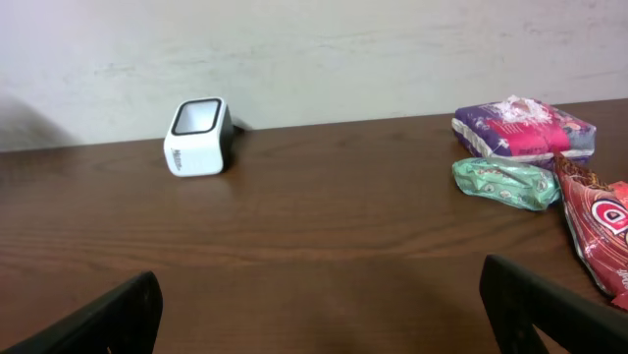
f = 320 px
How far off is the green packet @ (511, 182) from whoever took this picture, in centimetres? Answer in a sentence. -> From the lens, the green packet @ (511, 182) is about 35 cm away.
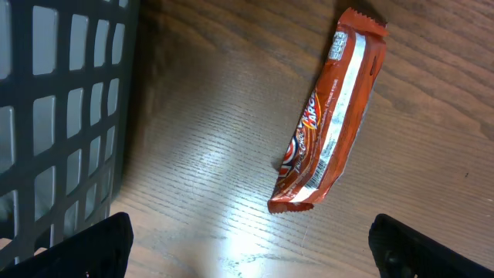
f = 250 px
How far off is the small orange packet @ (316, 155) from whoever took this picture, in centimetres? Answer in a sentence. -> From the lens, the small orange packet @ (316, 155) is about 21 cm away.
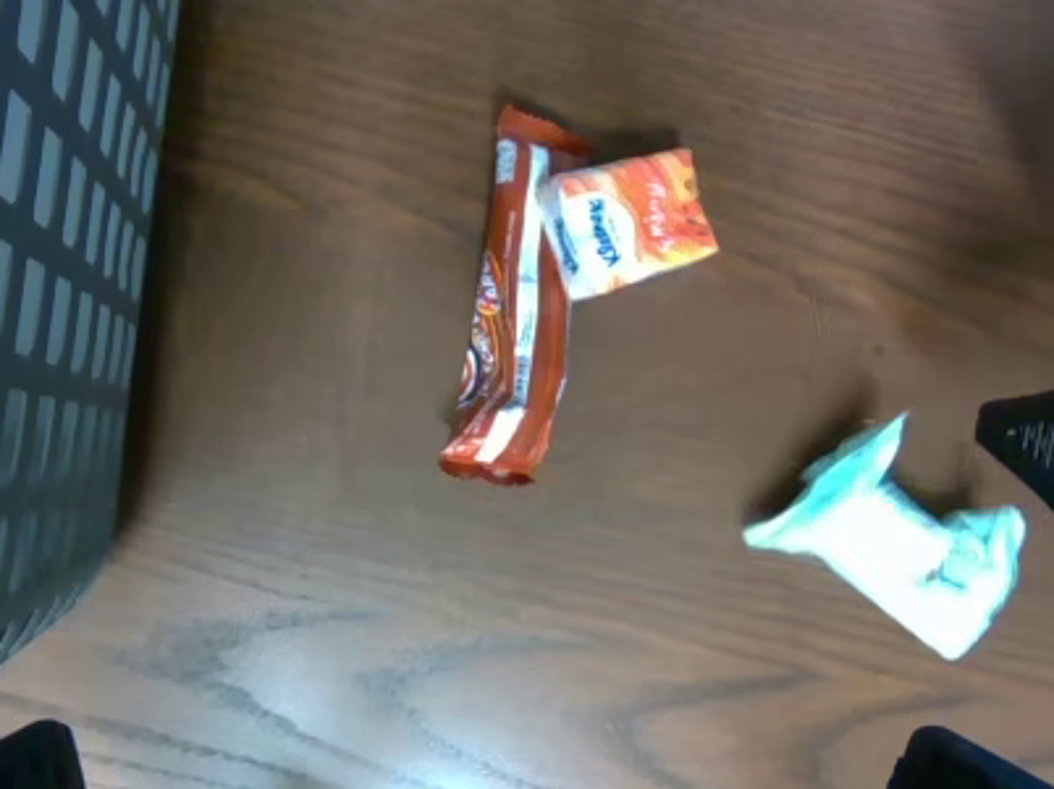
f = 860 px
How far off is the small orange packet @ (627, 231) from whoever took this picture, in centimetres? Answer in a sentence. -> From the lens, the small orange packet @ (627, 231) is about 36 cm away.
